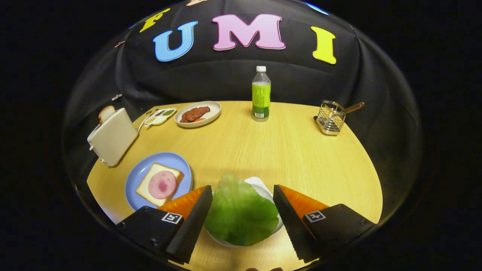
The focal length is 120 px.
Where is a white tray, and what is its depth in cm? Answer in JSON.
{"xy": [263, 188], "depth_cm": 21.7}
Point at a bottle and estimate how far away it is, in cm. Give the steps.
Position in the image: (261, 94)
Edge pixels: (251, 93), (270, 93)
Size in pixels = 270 - 251 = 19 px
Actual size ≈ 5.8 cm
Distance from the camera = focal length * actual size / size in pixels = 120 * 5.8 / 19 = 36.6 cm
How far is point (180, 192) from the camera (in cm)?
21.2
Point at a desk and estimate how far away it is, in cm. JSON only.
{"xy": [286, 150], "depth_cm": 31.4}
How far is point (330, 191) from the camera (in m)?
0.20
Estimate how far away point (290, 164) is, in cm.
27.7
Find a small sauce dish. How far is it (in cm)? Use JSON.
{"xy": [160, 116], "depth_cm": 49.9}
